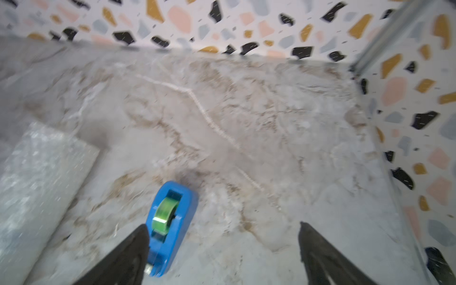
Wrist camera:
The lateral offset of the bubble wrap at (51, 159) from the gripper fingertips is 10.1 in to the left.
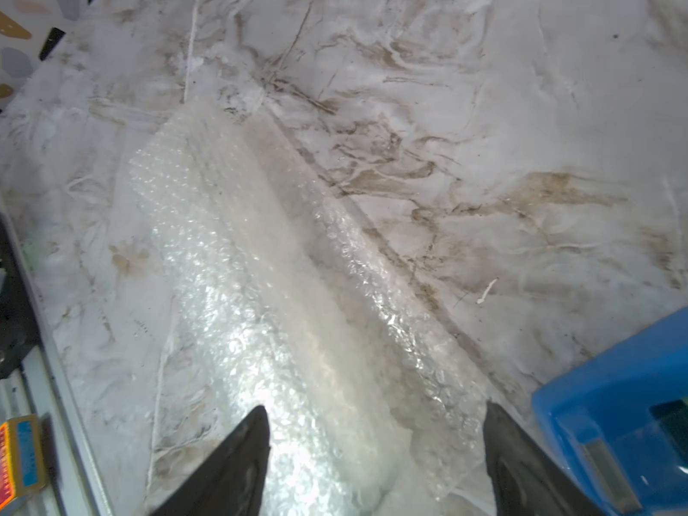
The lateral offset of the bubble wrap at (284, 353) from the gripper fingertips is 2.1 in to the left.
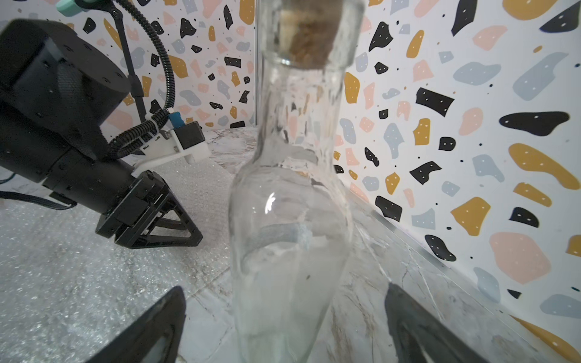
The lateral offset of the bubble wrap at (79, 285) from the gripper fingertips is 9.5 in to the left.
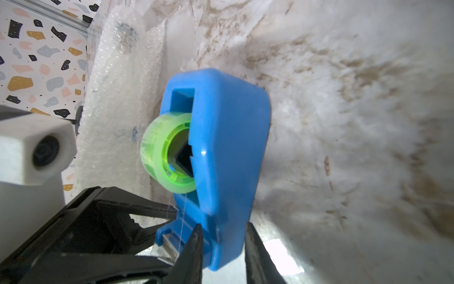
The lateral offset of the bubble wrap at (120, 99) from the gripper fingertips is 5.0 in to the left.
